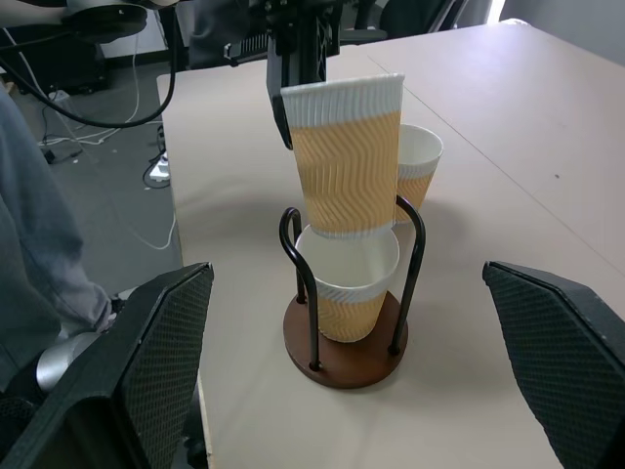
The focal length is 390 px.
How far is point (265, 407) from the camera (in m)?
0.28
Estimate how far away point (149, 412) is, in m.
0.07
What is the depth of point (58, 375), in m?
0.41
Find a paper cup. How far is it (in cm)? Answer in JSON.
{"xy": [344, 122], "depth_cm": 19.0}
